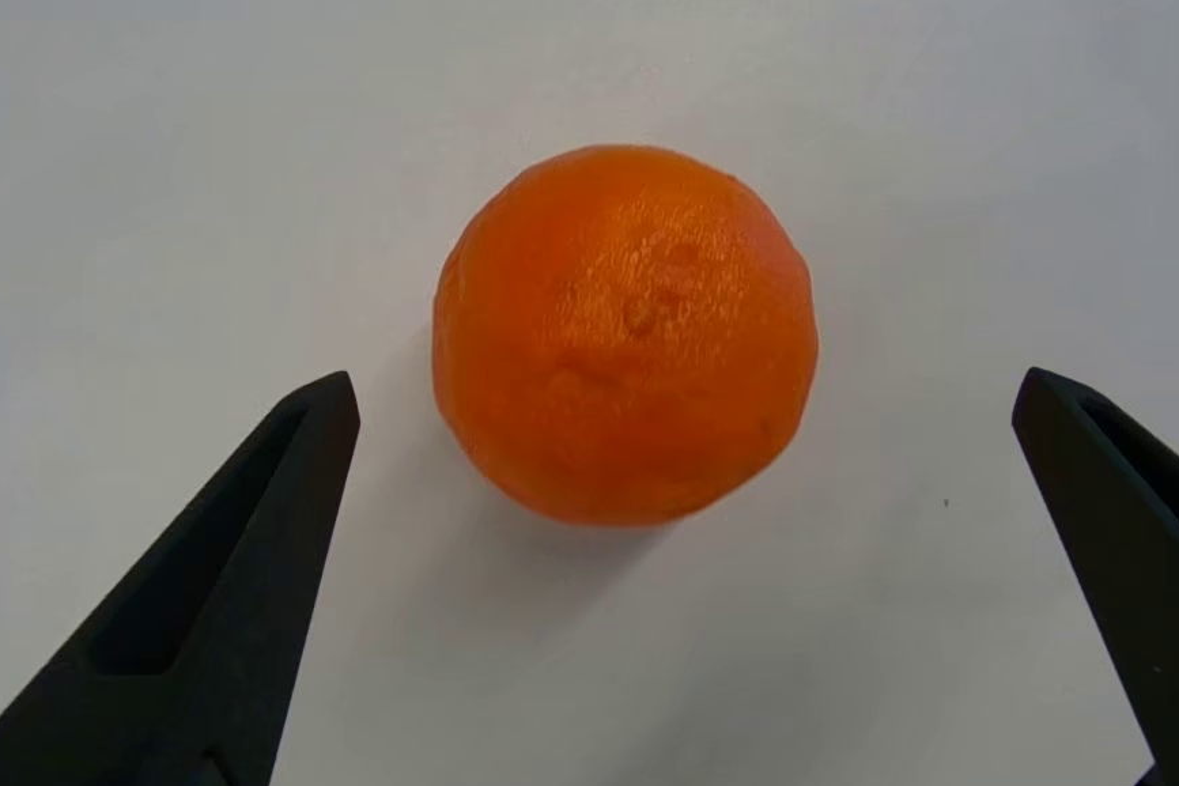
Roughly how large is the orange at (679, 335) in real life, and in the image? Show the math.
True size ≈ 6.8 cm
Opposite edges: (433, 335), (816, 335)
Apparent size = 816 − 433 = 383 px
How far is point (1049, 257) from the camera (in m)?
0.233
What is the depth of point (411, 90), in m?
0.205
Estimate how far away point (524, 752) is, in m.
0.210
